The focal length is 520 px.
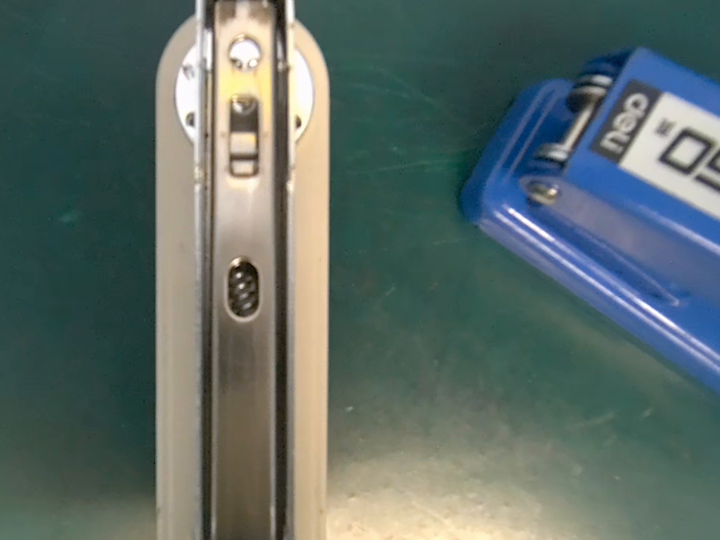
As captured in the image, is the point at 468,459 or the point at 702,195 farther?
the point at 468,459

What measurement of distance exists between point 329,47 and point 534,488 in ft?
0.361

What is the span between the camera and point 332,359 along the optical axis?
126 mm

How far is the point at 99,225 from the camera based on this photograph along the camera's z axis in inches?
4.43

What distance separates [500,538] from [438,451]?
0.087 ft

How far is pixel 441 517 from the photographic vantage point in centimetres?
13.4

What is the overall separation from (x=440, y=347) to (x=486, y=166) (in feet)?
0.130

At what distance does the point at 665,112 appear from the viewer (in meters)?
0.107

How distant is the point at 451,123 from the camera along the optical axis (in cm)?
13.2

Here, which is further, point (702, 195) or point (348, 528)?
point (348, 528)

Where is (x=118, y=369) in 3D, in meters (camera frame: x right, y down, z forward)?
(-0.057, 0.022, 0.114)

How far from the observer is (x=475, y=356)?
0.442 ft

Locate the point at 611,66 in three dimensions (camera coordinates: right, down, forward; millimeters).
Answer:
(43, -34, 111)

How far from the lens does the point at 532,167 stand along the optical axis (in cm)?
11.3

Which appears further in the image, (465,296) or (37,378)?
(465,296)

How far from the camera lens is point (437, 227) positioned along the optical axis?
13.2 centimetres

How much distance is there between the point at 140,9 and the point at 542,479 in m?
0.141

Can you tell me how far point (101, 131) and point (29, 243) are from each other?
2.9cm

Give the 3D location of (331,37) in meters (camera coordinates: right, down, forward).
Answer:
(-0.008, -0.049, 0.125)

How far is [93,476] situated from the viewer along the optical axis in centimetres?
11.3
